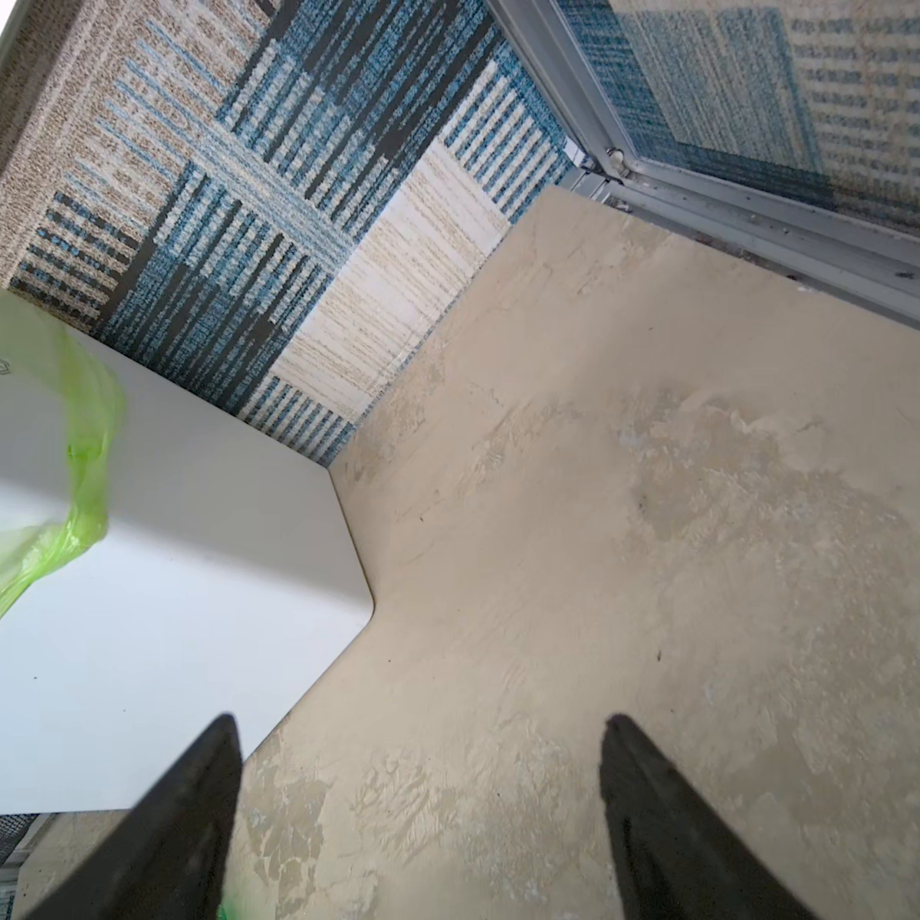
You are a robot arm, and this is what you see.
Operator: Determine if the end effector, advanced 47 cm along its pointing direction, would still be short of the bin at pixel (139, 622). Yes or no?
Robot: no
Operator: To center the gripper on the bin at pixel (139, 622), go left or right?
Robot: left
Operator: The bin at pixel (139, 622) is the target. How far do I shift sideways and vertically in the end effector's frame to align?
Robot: left by 17.6 cm, down by 15.0 cm
